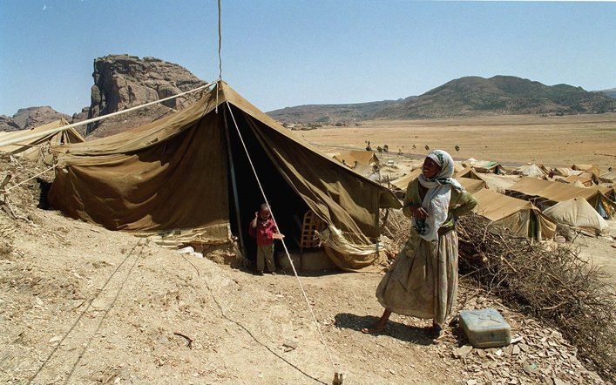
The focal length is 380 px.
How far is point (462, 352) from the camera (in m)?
4.246
